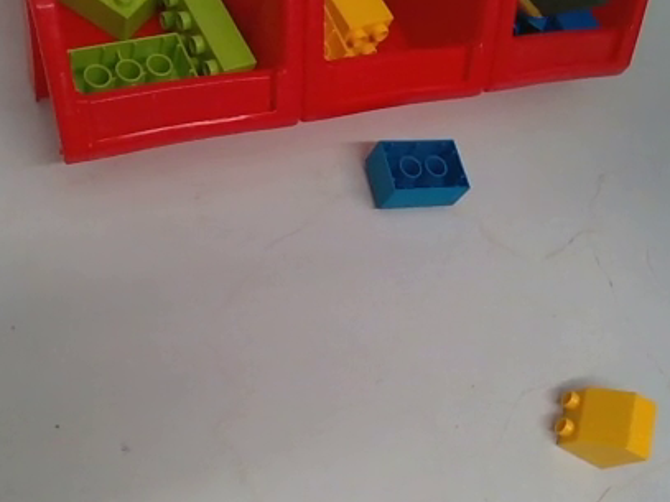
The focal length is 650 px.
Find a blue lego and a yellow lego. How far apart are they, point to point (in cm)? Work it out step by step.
Blue lego: pixel (407, 171), depth ≈ 35.3 cm
Yellow lego: pixel (604, 427), depth ≈ 32.2 cm
Difference in the image plane ≈ 16.3 cm
Depth difference = 35.3 - 32.2 = 3.1 cm
Total distance = √(difference in the image plane² + depth difference²) = √(16.3² + 3.1²) = 16.6 cm
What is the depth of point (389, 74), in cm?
33.7
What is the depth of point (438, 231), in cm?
36.3
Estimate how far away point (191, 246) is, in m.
0.319
